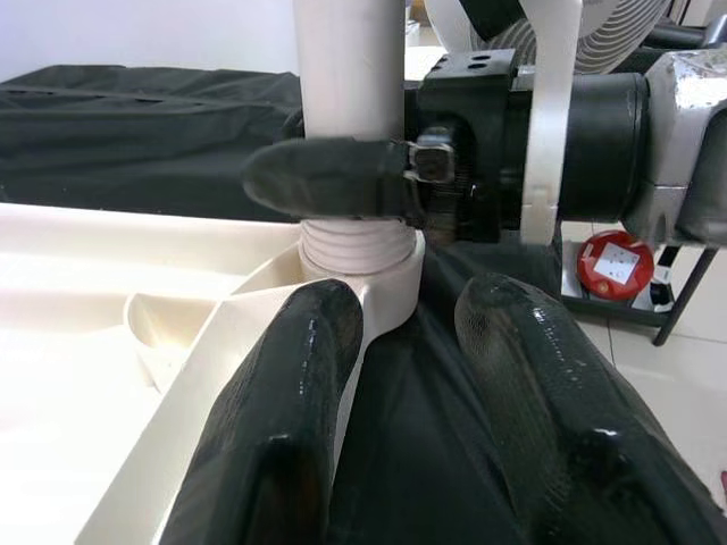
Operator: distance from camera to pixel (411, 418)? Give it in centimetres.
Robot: 19.2 centimetres
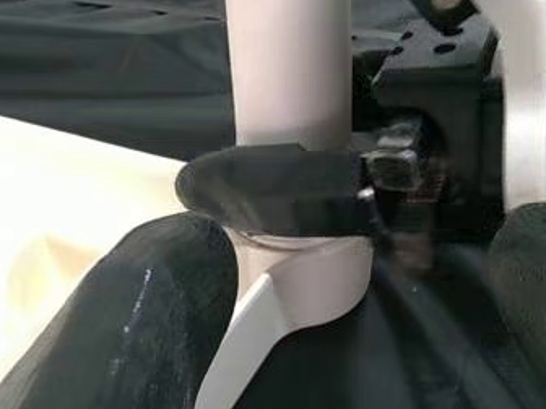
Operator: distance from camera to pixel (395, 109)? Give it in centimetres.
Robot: 16.9 centimetres
